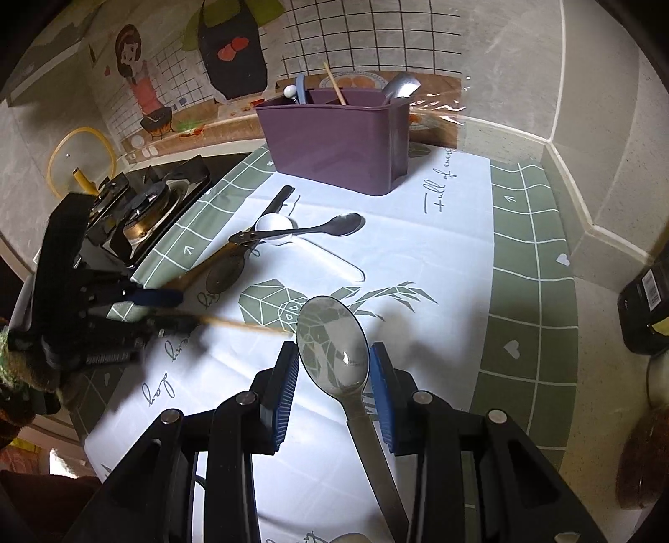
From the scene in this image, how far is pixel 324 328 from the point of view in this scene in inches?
5.17

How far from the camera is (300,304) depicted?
0.21 metres

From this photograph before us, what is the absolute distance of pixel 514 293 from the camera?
0.18m

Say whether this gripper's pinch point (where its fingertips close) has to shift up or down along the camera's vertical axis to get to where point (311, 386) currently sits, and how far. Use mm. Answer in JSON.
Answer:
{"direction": "down", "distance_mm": 36}

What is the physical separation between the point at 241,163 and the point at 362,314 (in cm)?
31.6

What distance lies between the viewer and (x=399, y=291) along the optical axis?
20.1cm

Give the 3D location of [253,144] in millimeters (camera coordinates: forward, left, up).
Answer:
(438, 158, 273)

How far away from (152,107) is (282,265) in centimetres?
71.8

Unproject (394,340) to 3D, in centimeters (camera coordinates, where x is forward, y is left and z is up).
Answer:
(17.9, -4.3, -4.1)

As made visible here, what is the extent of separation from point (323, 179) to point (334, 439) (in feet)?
0.91

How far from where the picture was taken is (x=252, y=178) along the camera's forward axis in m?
0.34

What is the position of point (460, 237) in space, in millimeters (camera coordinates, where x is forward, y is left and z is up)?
(222, -120, 43)

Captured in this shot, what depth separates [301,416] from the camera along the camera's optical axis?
156 mm

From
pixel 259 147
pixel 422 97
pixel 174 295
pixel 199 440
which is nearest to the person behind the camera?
pixel 199 440

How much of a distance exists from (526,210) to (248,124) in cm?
50.5

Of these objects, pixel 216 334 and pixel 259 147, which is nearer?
pixel 216 334

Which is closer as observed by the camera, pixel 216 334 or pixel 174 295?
pixel 216 334

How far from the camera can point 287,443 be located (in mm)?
146

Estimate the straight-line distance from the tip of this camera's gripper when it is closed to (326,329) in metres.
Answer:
0.01

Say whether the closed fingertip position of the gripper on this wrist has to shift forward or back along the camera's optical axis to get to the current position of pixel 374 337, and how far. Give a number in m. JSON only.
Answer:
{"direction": "forward", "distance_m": 0.053}

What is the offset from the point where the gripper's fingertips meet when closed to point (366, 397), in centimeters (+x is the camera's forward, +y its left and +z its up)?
(2.9, -2.1, -3.9)

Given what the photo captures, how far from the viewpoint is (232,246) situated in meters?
0.27

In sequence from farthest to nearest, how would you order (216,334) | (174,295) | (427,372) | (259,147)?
(259,147)
(174,295)
(216,334)
(427,372)

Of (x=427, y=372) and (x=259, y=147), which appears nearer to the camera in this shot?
(x=427, y=372)

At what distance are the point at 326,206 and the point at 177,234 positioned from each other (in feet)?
0.64

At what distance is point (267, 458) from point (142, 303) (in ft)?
0.59

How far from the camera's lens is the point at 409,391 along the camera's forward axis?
83 millimetres
